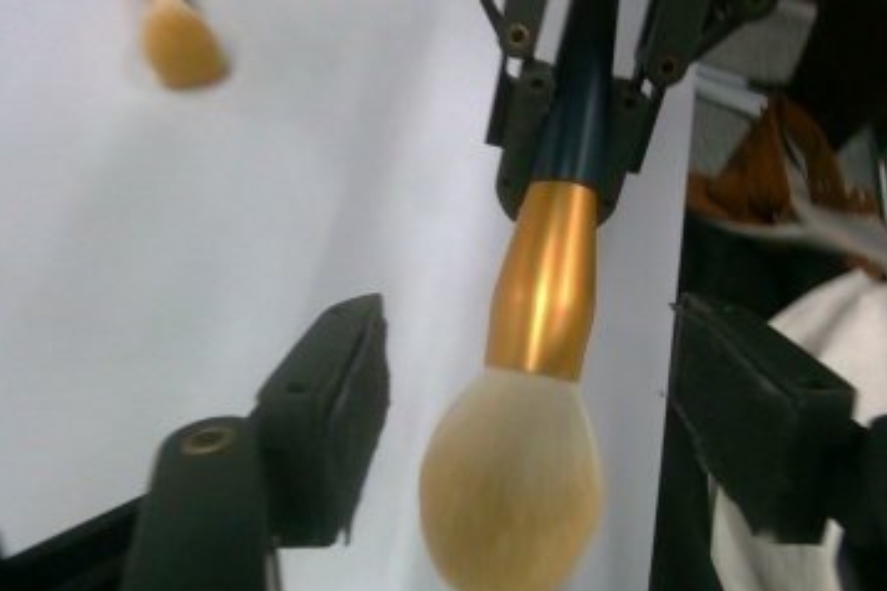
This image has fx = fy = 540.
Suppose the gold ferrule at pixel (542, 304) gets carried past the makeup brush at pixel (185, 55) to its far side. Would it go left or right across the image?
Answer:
Left
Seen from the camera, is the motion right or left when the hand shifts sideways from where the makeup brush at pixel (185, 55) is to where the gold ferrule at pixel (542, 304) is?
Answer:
Right
